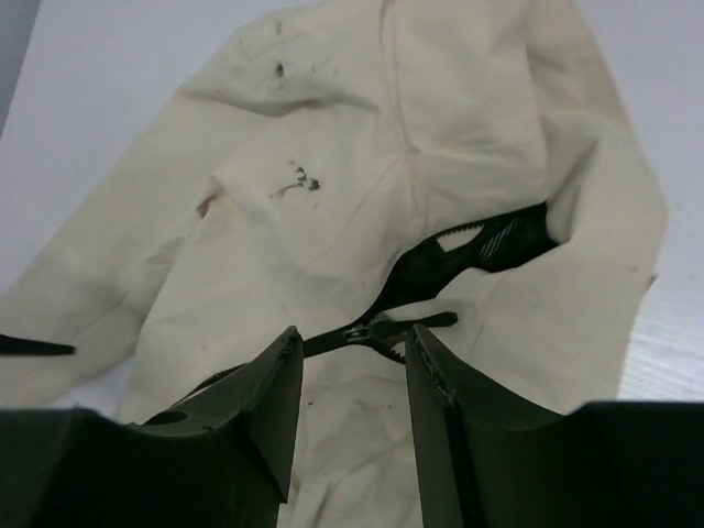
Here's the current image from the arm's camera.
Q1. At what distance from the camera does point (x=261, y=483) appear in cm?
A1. 8.1 cm

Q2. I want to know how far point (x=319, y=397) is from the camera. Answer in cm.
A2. 30.1 cm

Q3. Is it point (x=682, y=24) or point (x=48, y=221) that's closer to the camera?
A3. Point (x=682, y=24)

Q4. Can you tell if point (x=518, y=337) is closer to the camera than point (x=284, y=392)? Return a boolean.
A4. False

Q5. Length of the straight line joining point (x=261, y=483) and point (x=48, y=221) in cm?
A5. 55.4 cm

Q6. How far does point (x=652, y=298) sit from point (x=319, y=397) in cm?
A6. 21.9 cm

